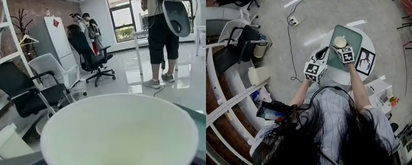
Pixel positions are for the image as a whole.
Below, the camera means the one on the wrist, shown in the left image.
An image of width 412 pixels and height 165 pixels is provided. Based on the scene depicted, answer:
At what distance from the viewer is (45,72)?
4.530ft

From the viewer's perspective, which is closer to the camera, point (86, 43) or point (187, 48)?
point (86, 43)

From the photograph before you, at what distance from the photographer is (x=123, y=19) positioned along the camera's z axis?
13.981ft

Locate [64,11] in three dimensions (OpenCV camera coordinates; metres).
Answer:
(-1.316, -2.386, 3.304)

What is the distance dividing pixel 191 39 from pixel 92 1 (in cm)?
434.5

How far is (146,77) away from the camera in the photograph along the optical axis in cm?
184.3

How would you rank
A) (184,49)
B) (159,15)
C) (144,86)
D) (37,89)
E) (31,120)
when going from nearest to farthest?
(37,89)
(159,15)
(31,120)
(144,86)
(184,49)

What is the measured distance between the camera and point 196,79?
1.337 m

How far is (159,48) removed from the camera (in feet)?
4.138

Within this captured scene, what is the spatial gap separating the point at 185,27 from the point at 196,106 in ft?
2.931

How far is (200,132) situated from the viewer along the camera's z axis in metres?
0.125

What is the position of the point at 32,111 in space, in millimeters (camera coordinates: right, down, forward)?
(-744, 280, 1030)

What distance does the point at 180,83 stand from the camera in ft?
4.535

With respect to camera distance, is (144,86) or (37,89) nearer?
(37,89)

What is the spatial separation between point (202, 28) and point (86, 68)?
266.4cm

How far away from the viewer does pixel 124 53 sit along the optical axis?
410.4 centimetres

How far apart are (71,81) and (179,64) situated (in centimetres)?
211.6
